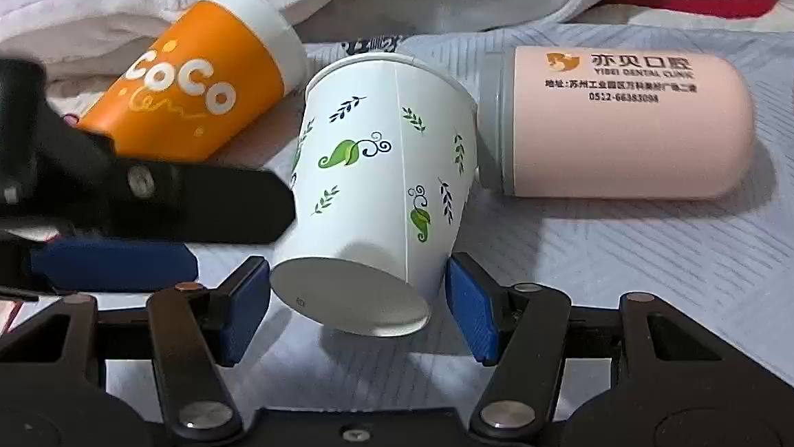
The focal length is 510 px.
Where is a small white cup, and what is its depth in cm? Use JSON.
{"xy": [387, 147], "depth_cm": 13.9}
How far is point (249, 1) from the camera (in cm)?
26.5
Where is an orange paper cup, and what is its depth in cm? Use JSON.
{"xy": [230, 56], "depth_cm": 25.7}
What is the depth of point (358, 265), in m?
0.12
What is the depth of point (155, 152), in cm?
24.6
